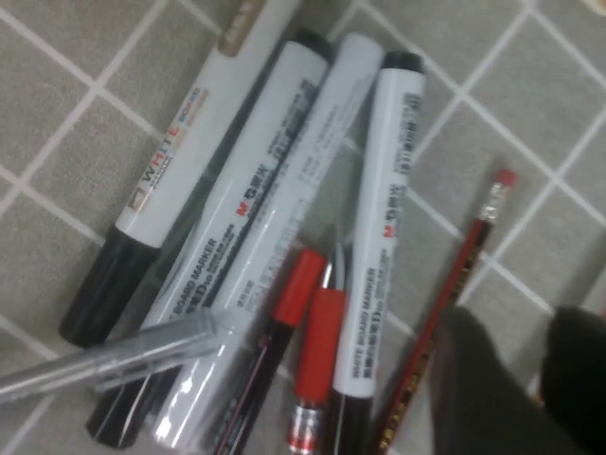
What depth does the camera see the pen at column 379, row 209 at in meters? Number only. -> 0.19
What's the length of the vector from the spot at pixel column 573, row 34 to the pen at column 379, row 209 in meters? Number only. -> 0.11
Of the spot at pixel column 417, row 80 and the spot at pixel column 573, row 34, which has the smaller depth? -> spot at pixel column 417, row 80
